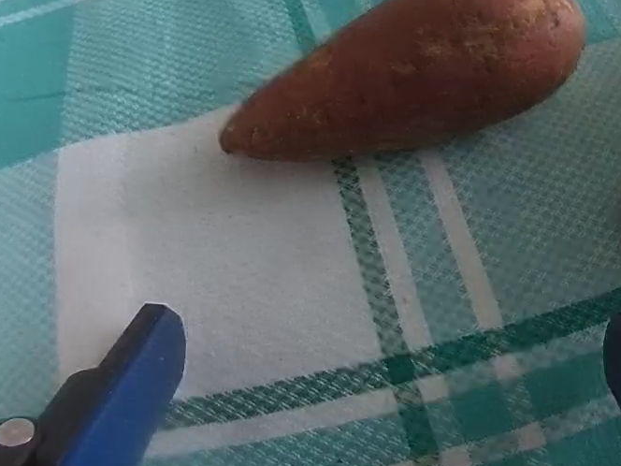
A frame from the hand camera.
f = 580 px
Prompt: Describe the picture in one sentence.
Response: A reddish-brown sweet potato lies on a green and white checked cloth, with a blue and black gripper finger at the lower left.

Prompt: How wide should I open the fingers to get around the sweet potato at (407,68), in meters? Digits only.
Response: 0.035

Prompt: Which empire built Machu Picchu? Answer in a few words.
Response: The Inca Empire.

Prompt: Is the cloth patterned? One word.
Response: Yes

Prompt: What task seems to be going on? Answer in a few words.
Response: Reaching to pick up a sweet potato.

